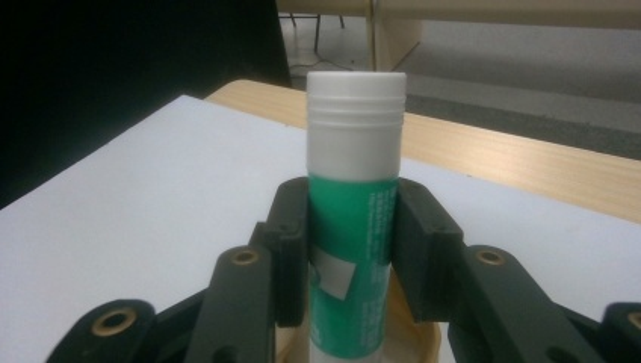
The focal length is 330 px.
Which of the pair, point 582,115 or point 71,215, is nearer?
point 71,215

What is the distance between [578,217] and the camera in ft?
0.761

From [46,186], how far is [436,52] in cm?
200.1

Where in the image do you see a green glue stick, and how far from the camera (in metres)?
(351,188), 0.078 metres

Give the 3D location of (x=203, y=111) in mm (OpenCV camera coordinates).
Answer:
(-152, -92, 427)

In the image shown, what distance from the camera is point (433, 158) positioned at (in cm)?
32.6

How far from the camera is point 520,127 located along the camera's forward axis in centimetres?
135.0

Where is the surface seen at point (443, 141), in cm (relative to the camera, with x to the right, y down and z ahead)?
(12.9, -4.2, 34.1)

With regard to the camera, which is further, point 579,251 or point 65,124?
point 65,124

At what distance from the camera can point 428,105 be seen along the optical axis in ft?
5.102

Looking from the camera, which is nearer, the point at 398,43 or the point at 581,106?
the point at 581,106

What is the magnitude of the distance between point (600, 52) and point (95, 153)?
2.230 metres

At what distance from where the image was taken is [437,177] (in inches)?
11.06

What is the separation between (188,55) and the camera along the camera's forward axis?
3.406ft

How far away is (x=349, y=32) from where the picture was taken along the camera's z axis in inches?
88.96

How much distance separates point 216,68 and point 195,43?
116 millimetres

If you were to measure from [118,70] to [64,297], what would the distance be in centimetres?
80.2

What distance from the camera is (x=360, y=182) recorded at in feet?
0.254
